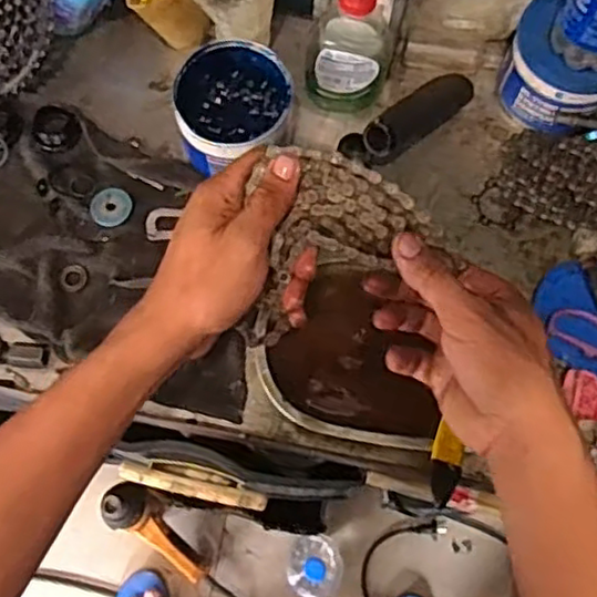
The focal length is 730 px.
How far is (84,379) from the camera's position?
15.59 inches

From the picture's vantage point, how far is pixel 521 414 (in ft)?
1.372

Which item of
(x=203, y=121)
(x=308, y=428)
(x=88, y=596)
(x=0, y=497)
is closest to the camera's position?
(x=0, y=497)

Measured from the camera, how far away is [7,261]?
63.5 cm

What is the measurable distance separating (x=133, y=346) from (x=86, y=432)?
52 mm

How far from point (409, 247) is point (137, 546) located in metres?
1.099

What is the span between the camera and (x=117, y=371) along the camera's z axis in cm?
39.8

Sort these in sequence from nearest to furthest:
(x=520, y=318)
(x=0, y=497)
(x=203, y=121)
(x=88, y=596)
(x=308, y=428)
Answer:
(x=0, y=497), (x=520, y=318), (x=308, y=428), (x=203, y=121), (x=88, y=596)

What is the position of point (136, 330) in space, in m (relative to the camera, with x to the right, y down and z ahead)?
(-0.090, 0.018, 0.405)

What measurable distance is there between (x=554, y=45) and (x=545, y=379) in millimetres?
333

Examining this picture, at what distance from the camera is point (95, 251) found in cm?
63.9

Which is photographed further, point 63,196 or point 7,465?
point 63,196

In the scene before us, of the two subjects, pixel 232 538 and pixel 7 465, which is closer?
pixel 7 465

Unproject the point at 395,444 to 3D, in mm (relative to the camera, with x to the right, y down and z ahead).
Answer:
(75, 112, 587)

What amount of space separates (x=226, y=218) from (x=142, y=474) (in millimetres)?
357

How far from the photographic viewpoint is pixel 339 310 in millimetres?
628

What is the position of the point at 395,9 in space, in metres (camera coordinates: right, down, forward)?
(0.084, -0.250, 0.618)

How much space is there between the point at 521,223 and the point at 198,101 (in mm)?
311

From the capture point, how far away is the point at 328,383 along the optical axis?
0.630 metres

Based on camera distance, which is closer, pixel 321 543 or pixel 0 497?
pixel 0 497

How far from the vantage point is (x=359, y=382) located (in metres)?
0.630

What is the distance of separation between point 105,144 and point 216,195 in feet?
0.982

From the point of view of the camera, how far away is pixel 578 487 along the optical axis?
0.404 meters
